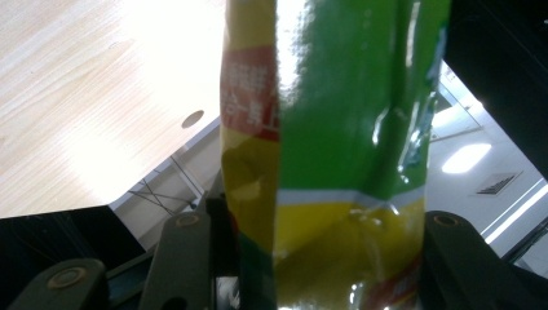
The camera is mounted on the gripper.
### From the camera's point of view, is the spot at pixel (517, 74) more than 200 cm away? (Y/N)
N

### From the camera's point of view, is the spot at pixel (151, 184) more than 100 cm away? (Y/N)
Y

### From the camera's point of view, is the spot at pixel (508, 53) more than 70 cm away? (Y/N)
Y

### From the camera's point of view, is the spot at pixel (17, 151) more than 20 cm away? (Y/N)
Y

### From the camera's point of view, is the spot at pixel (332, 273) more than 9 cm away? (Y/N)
N

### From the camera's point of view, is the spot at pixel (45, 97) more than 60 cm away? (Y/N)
N

